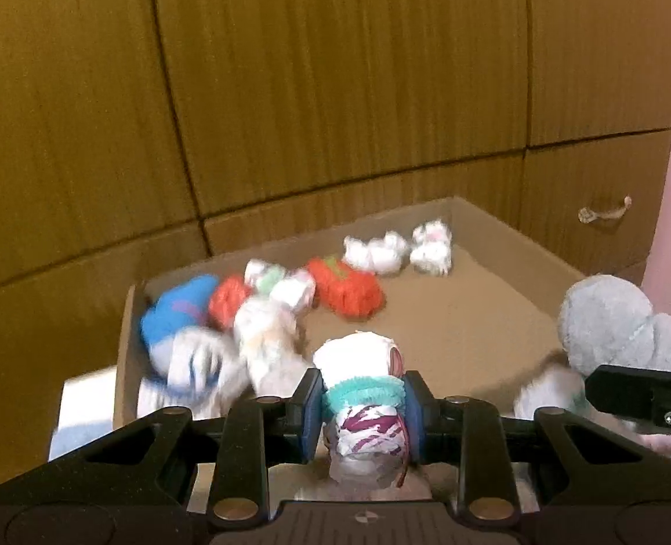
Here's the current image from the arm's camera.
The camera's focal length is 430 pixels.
measured depth of the cardboard box at pixel (517, 242) ... 0.33 metres
the surface at (207, 14) depth (from camera) ... 0.26 metres
the surface at (574, 154) depth ... 0.44 metres
the surface at (75, 461) z-depth ... 0.07 metres
